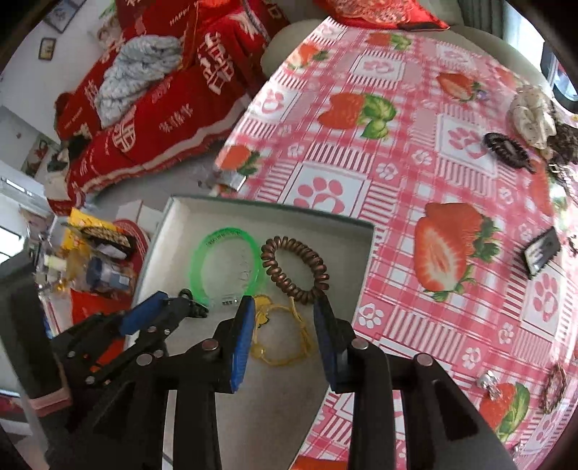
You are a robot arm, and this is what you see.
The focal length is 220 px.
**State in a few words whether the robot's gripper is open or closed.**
It is open

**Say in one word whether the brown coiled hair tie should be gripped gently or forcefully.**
Gently

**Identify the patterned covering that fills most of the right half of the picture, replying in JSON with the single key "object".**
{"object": "tablecloth"}

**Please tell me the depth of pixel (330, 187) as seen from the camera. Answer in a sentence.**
It's roughly 19 cm from the lens.

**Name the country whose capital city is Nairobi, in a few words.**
Kenya

